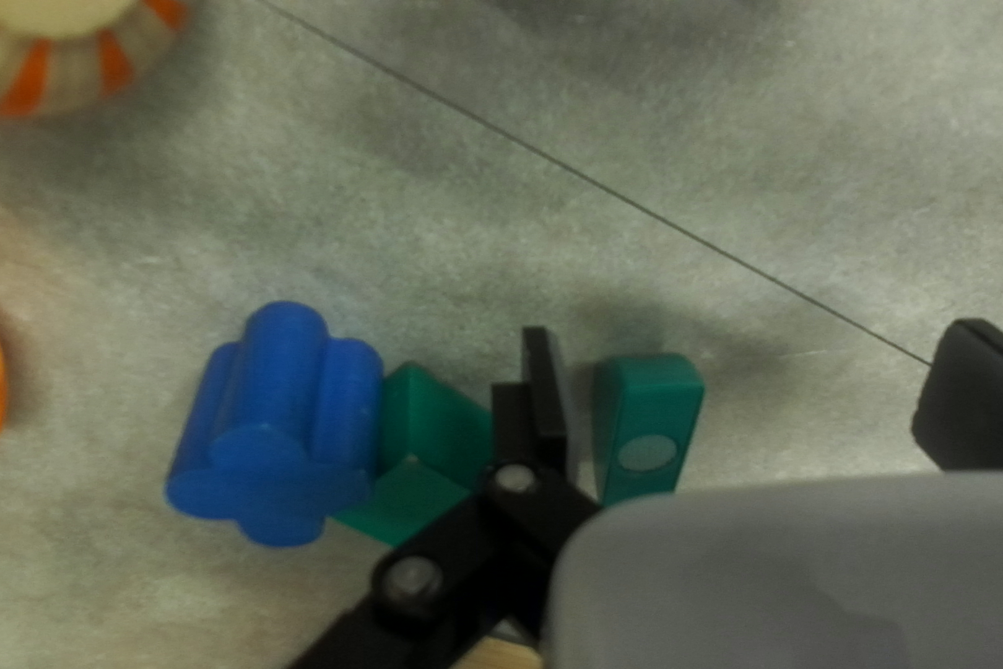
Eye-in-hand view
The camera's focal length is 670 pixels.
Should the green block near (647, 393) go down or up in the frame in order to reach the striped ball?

up

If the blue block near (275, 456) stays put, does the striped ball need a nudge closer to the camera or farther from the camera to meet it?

farther

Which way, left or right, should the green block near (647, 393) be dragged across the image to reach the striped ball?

left

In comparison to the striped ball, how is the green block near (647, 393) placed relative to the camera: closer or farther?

farther

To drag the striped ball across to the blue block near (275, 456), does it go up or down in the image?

down

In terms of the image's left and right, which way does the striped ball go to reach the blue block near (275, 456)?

right

